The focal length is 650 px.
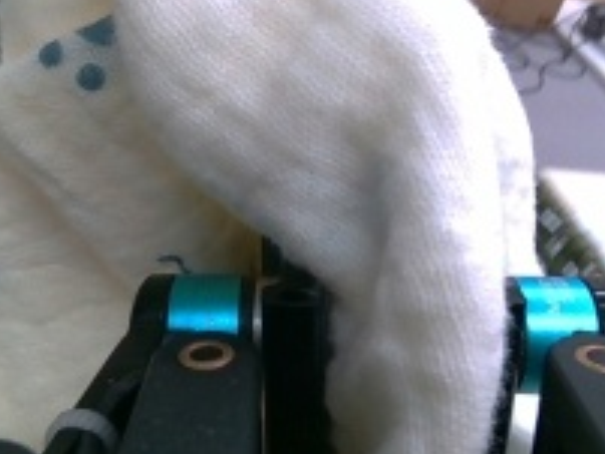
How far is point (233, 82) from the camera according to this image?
7.9 cm

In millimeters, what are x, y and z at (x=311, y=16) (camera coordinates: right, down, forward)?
(1, -25, 77)

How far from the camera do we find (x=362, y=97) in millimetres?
76

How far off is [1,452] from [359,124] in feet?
0.166

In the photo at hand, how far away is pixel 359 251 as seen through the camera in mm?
82

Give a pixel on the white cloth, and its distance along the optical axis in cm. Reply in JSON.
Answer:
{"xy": [266, 115], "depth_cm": 7.9}

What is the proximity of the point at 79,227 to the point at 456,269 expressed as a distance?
6.6 cm

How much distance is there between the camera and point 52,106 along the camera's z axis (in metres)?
0.100

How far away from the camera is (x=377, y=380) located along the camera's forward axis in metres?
0.078

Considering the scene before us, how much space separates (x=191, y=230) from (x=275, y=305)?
1.08 inches

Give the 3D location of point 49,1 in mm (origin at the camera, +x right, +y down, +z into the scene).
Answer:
(-39, -35, 99)

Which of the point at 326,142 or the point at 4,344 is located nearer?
the point at 326,142

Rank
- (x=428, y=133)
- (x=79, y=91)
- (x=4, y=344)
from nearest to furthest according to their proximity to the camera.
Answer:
(x=428, y=133), (x=79, y=91), (x=4, y=344)

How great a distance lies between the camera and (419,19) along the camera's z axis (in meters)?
0.073

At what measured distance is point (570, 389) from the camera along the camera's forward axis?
7.0cm

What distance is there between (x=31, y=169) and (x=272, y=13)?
0.052m

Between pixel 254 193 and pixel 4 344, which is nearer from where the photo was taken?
pixel 254 193

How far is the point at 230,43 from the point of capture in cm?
7.8
